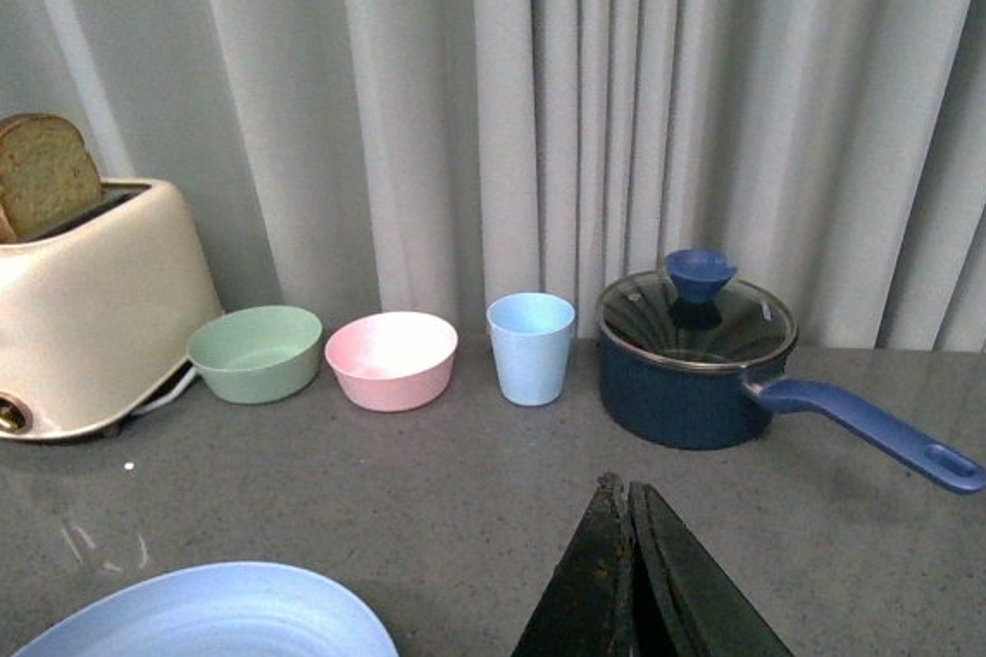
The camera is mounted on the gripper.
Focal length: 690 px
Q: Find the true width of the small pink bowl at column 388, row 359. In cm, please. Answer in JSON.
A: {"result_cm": 11.3}
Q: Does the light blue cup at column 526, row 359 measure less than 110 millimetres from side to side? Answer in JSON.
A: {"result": true}
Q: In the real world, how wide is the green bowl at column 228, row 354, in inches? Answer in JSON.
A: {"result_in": 4.6}
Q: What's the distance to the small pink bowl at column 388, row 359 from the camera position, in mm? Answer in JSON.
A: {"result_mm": 659}
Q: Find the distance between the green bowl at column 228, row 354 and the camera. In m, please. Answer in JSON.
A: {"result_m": 0.653}
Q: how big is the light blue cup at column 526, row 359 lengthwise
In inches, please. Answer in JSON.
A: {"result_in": 4.1}
